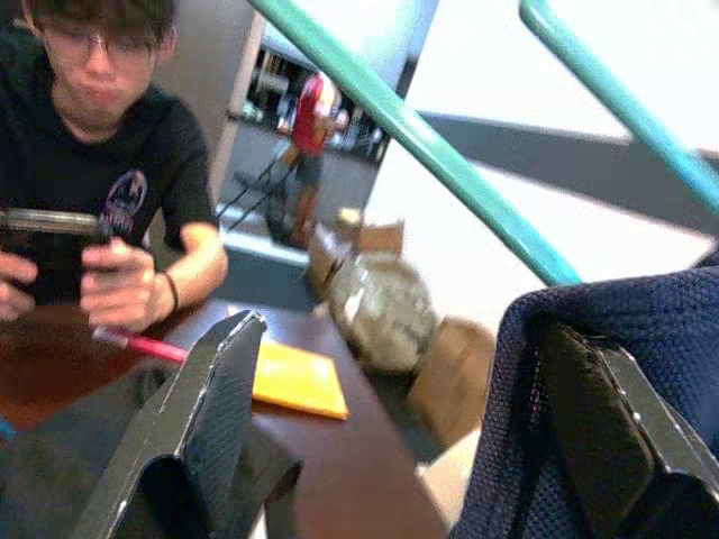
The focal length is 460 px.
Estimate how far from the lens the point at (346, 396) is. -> approximately 22.3 inches
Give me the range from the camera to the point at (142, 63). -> approximately 25.2 inches
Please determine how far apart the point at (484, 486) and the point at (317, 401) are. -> approximately 16.9 inches
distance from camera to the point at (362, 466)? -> approximately 18.0 inches
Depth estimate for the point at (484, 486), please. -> approximately 4.3 inches
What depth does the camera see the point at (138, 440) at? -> approximately 2.6 inches
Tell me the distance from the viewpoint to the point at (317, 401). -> approximately 20.4 inches
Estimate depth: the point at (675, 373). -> approximately 3.8 inches
